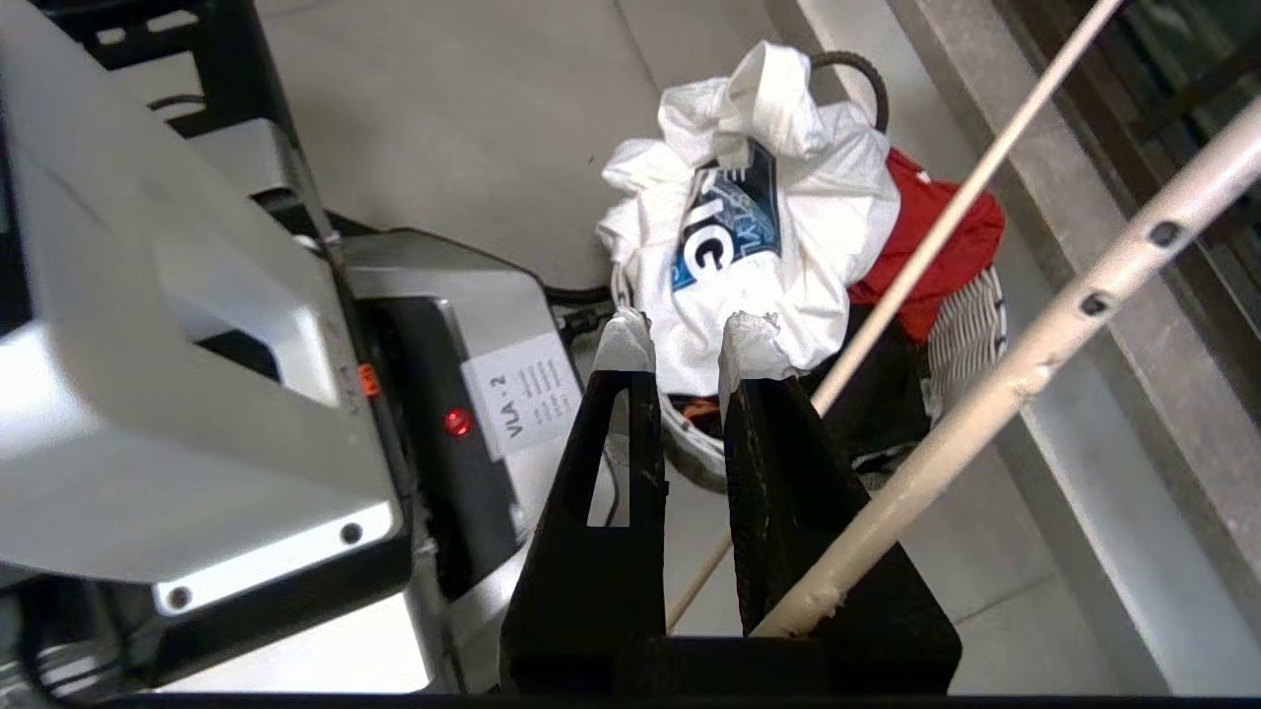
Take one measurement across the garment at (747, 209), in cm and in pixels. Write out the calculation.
Physical span ≈ 26.4 cm
Edges: (688, 84), (819, 361)
Apparent span = √((819 − 688)² + (361 − 84)²) = 306 px
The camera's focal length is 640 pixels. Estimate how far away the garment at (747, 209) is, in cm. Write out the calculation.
Distance = focal length × physical span ÷ apparent span = 640 × 26.4 ÷ 306 = 55.2 cm
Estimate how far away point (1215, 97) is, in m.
0.613
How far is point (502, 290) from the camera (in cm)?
64.5
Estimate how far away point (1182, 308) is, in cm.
67.9
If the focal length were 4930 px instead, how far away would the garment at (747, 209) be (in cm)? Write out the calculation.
Distance = focal length × physical span ÷ apparent span = 4930 × 26.4 ÷ 306 = 425.3 cm
